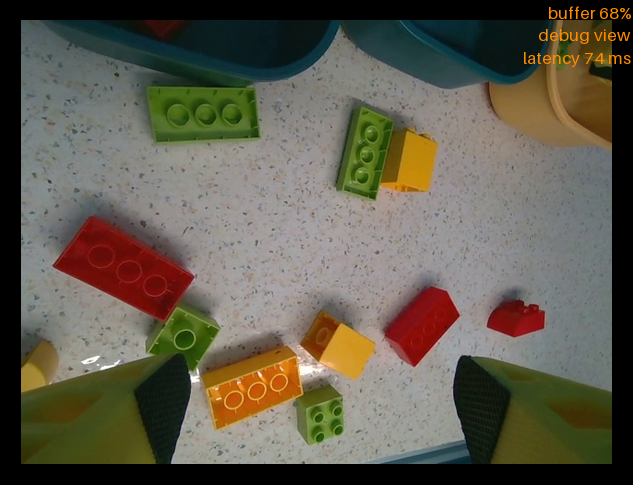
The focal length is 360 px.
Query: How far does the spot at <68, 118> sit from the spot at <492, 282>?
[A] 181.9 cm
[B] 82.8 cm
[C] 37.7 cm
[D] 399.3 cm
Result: C
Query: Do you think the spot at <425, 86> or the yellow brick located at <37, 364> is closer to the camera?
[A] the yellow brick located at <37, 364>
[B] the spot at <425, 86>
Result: A
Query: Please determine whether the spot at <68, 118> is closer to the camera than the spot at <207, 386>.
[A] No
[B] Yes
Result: B
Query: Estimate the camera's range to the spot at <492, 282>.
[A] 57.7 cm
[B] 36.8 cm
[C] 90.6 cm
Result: B
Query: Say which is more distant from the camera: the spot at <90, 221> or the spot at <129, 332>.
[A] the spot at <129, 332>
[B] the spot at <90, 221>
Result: A
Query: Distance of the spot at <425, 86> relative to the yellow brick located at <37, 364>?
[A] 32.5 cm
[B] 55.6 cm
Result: A
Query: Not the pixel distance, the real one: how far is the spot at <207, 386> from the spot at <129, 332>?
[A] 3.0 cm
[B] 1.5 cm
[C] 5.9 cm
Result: C
